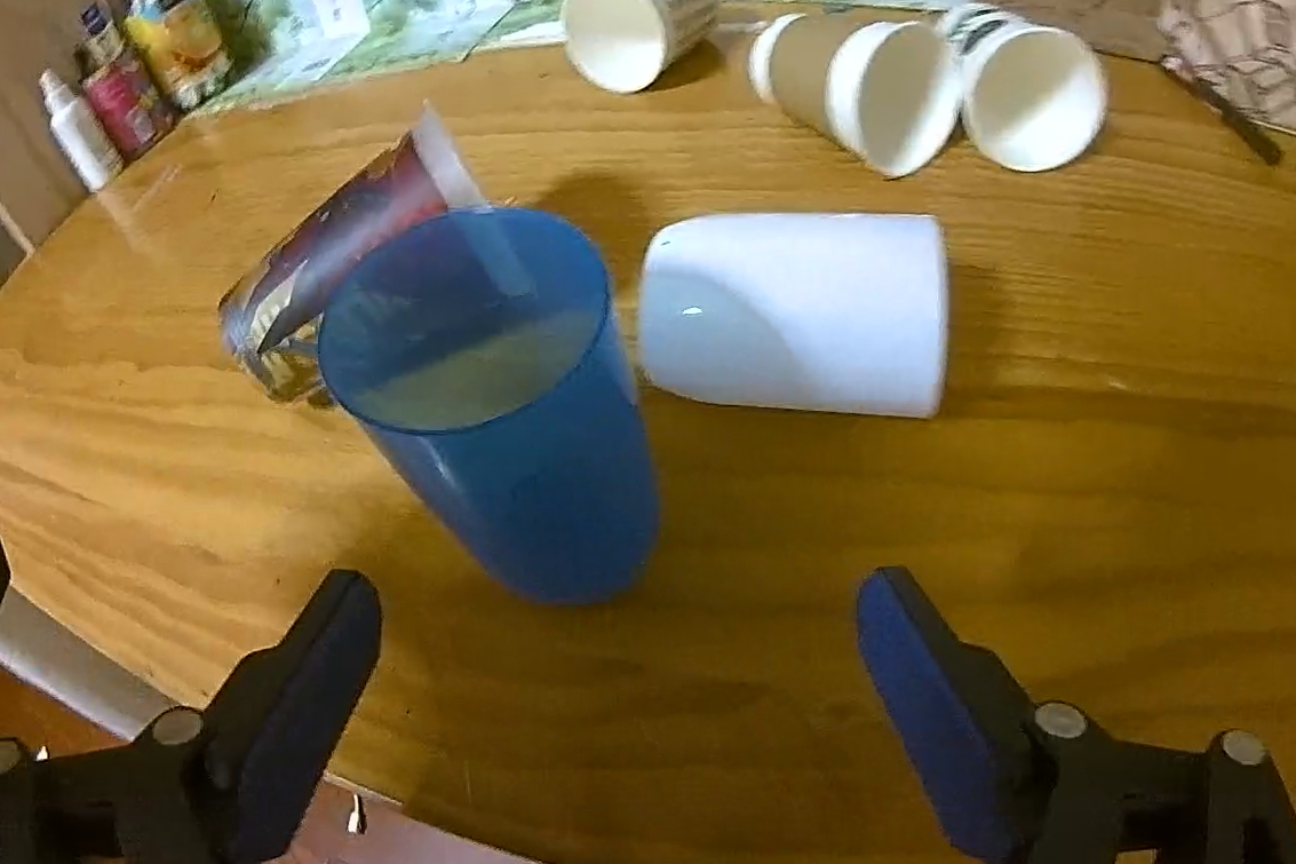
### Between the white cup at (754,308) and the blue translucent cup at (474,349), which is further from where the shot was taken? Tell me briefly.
I think the white cup.

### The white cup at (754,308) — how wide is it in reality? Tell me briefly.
Approximately 0.059 m.

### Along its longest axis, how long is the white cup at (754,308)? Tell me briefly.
It measures roughly 0.089 m.

